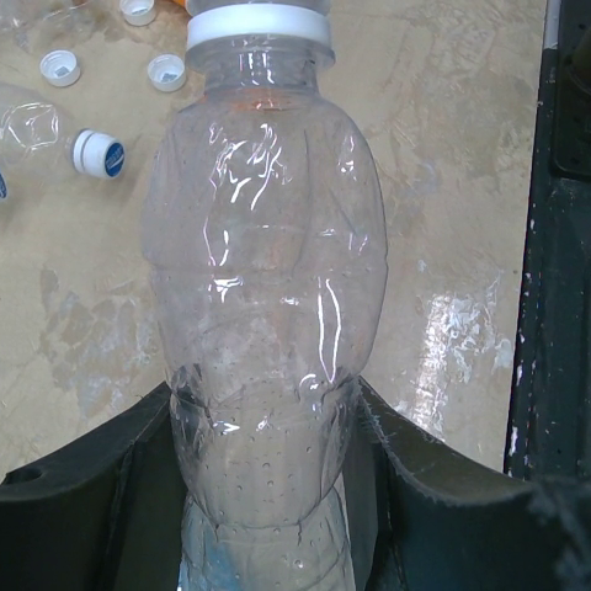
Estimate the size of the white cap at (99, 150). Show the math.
Real size ≈ 3.0 cm
Edges: (93, 176), (104, 133)
Size in the image = √((104 - 93)² + (176 - 133)²) = 44 px
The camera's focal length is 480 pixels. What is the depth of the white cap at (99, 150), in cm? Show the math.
Distance = focal length · real size / size in the image = 480 · 3.0 / 44 = 32.7 cm
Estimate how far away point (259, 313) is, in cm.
8.8
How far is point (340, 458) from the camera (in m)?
0.101
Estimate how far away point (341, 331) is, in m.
0.096
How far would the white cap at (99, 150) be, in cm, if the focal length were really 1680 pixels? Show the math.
Distance = focal length · real size / size in the image = 1680 · 3.0 / 44 = 114.5 cm
